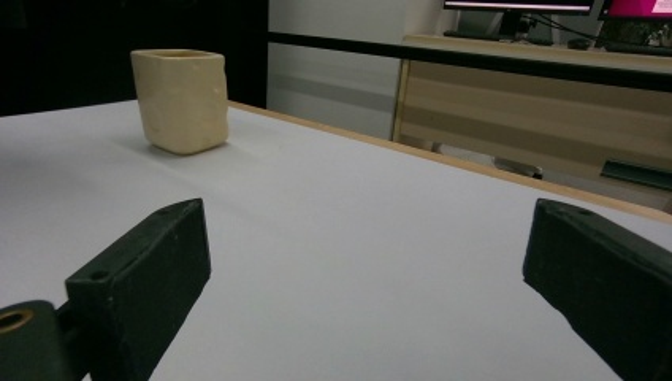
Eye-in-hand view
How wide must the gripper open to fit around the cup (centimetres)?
Around 9.8cm

